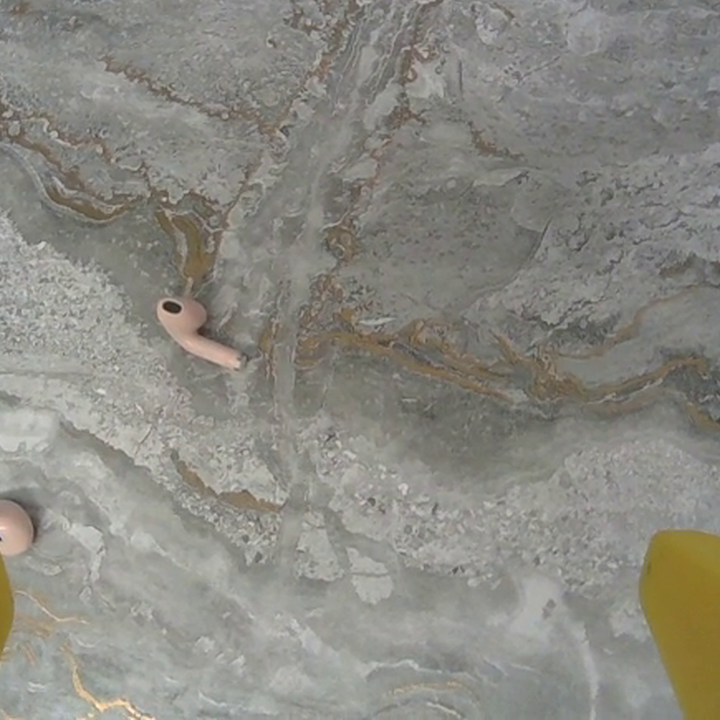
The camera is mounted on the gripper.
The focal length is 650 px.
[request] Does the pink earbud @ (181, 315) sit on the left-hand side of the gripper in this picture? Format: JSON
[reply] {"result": true}
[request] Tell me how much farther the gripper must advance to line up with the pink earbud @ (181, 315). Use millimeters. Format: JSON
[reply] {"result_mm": 112}
